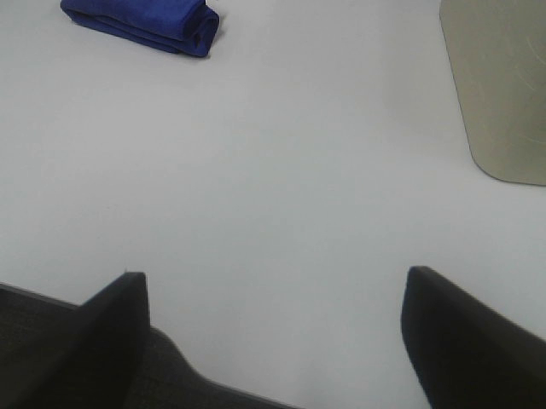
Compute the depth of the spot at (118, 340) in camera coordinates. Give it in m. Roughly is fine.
0.10 metres
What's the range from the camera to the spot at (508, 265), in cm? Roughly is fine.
35 centimetres
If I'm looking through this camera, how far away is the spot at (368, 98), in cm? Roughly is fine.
46 centimetres
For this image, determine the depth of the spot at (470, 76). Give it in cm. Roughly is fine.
41 centimetres
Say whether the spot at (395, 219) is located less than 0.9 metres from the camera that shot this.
yes
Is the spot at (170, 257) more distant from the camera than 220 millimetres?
yes
